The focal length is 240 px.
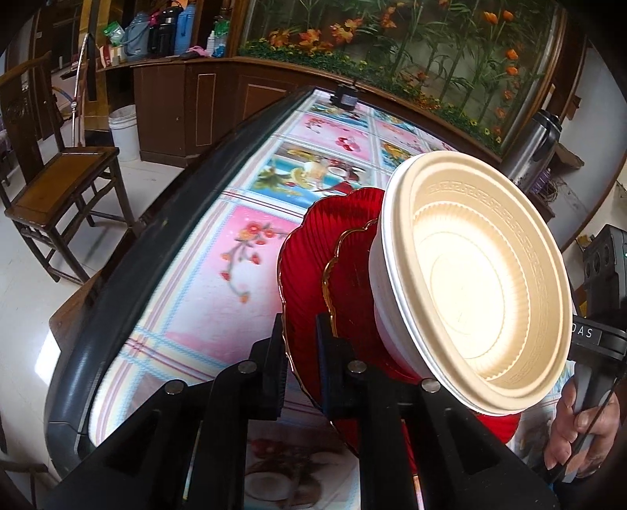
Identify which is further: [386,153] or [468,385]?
[386,153]

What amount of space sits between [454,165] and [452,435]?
0.14 meters

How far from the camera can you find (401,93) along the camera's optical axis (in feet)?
3.40

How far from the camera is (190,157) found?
135.8 centimetres

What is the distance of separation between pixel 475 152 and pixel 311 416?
5.287 feet

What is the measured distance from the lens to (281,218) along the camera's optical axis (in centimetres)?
20.3

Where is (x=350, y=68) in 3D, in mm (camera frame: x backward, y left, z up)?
(-1003, -268, 1024)

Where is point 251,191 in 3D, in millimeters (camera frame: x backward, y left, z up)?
(-217, 47, 62)

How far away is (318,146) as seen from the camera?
0.31 meters

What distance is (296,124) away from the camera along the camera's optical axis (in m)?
0.35

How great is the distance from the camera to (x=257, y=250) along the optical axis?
0.579 feet

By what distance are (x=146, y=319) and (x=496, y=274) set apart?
9.43 inches

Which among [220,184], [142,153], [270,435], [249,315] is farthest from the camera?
[142,153]

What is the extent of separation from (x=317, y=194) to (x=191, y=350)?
0.601 ft

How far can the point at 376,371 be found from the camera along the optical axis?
0.242 feet

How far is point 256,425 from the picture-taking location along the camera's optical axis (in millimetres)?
99

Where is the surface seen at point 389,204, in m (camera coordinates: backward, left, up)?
(-0.089, -0.034, 0.021)

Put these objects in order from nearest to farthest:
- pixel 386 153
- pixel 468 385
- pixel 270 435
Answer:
pixel 468 385
pixel 270 435
pixel 386 153

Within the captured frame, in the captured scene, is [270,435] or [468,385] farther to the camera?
[270,435]

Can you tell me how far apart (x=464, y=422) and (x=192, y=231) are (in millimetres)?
193

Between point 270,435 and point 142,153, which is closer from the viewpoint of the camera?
point 270,435

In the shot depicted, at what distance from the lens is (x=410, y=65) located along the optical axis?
0.91m

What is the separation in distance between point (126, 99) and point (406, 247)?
2126 millimetres
